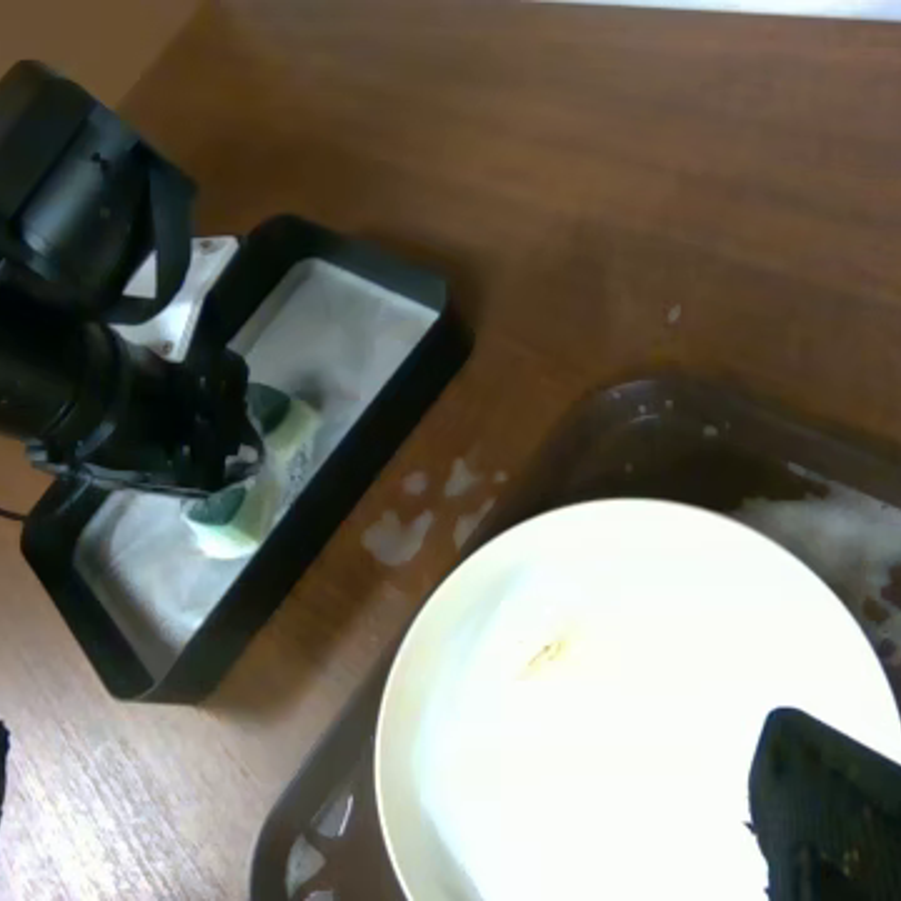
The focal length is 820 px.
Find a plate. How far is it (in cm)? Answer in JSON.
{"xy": [611, 646], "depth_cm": 32.1}
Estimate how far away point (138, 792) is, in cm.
41.6
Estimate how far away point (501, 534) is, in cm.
37.5
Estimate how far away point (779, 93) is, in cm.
41.4
